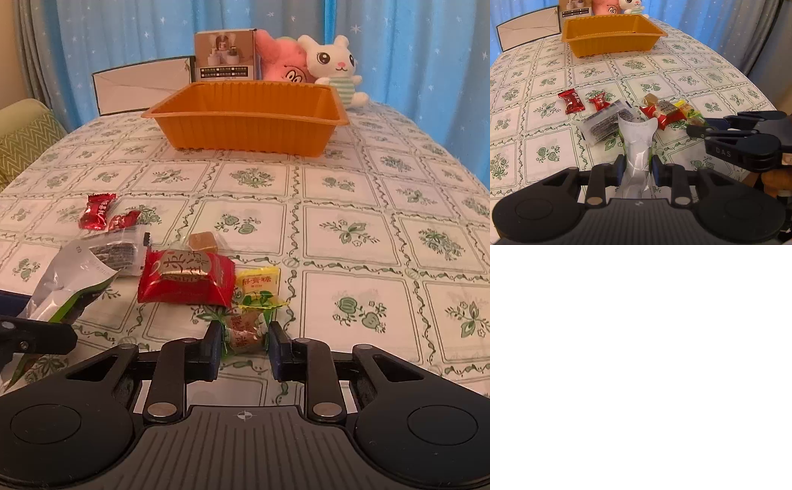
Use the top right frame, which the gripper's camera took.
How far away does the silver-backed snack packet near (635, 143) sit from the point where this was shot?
6 inches
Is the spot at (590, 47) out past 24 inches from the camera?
no
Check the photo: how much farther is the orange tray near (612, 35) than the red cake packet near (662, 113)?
4 inches
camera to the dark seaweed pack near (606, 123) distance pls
8 inches
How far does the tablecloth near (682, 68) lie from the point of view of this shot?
14 inches
